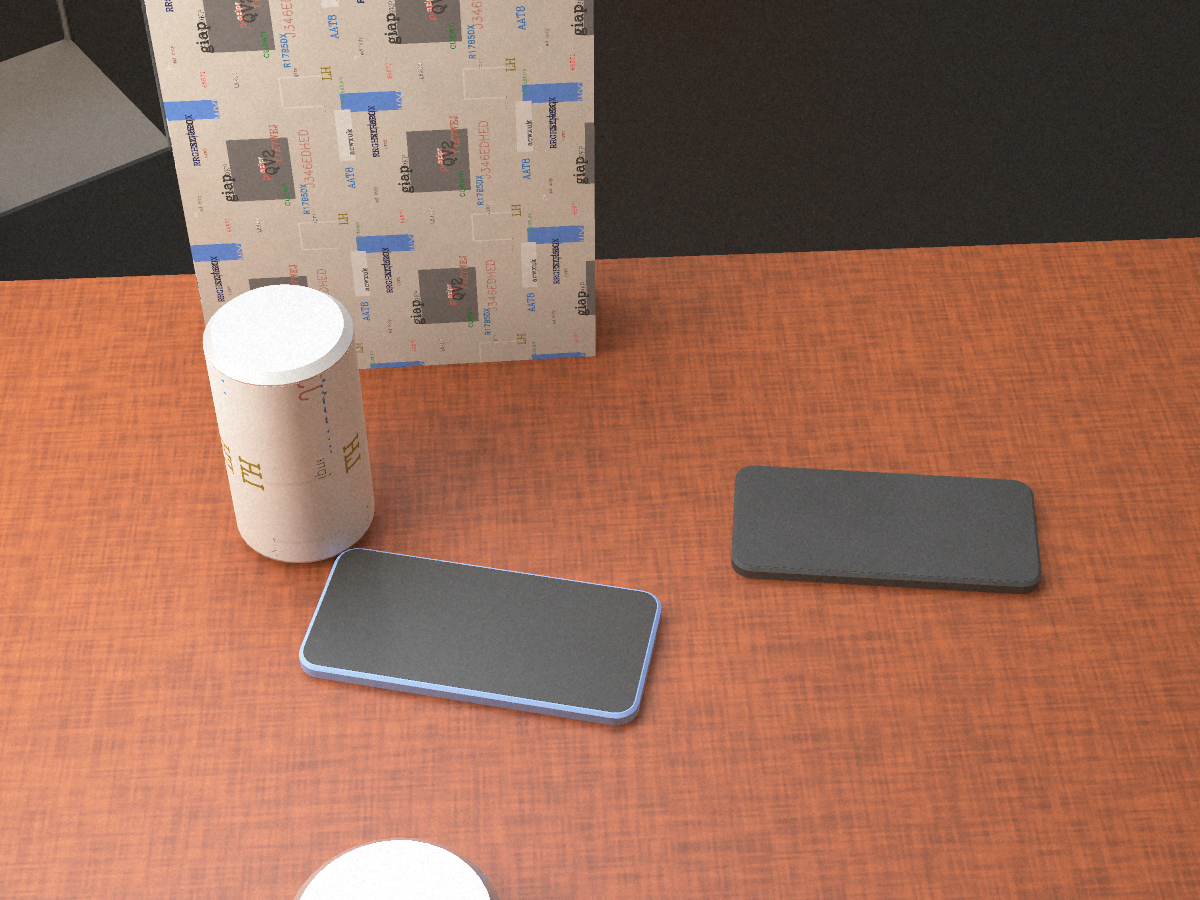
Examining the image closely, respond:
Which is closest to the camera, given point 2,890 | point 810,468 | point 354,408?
point 2,890

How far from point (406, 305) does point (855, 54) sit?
1.59 metres

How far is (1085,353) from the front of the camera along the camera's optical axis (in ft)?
3.43

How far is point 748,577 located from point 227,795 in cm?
25.8

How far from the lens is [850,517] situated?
951mm

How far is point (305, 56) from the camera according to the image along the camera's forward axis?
2.957ft

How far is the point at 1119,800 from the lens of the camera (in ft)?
2.77

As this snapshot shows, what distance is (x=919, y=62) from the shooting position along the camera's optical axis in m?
2.47

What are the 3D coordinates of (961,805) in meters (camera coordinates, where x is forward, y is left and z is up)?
(0.844, -0.153, -0.150)

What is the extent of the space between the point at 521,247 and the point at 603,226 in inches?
49.88

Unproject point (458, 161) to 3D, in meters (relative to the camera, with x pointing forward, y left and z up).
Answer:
(0.949, 0.067, 0.137)

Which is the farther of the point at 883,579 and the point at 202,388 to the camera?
the point at 202,388

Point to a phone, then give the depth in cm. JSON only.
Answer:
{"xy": [483, 636], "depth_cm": 90.0}

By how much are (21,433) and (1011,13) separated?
183.3cm

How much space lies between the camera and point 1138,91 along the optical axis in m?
2.43

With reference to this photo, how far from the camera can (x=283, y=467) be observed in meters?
0.89

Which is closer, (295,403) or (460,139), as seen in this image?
(295,403)

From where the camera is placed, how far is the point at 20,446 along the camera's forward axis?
1.00 m
